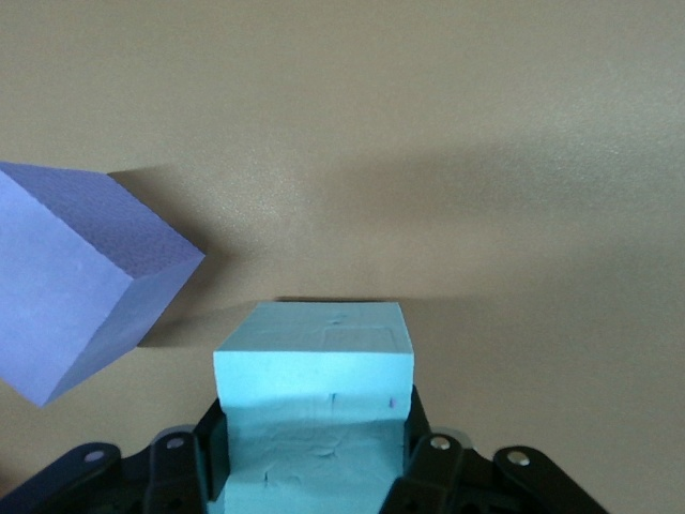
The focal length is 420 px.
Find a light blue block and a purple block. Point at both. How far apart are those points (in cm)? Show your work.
Light blue block: pixel (315, 377), depth ≈ 12.6 cm
Purple block: pixel (93, 267), depth ≈ 13.5 cm
Offset across the image ≈ 8.1 cm
Depth offset = 13.5 - 12.6 = 0.9 cm
Total distance = √(offset across the image² + depth offset²) = √(8.1² + 0.9²) = 8.1 cm
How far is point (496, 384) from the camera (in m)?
0.19
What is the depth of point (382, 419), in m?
0.13
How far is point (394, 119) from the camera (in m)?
0.18
